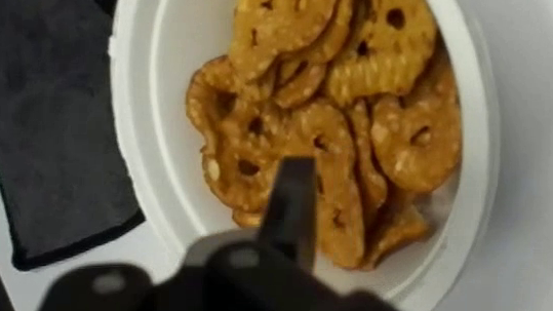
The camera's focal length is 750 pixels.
Tell me the distance from the viewpoint to the surface at (92, 43). Answer in mm. Tell me briefly. 389 mm or so.
Which is the more faraway one, the surface at (57, 101) or the surface at (286, 302)? Tell me briefly. The surface at (57, 101) lies farther out.
From the camera's point of view, which is nearer: the surface at (461, 261) or the surface at (301, 124)? Tell me briefly. The surface at (461, 261), I think.
I'd like the distance from the camera to the surface at (123, 272). Answer in mm. Tell me briefly. Roughly 114 mm.
Less than 370 mm from the camera: is that where the surface at (494, 298) is? Answer yes or no. Yes
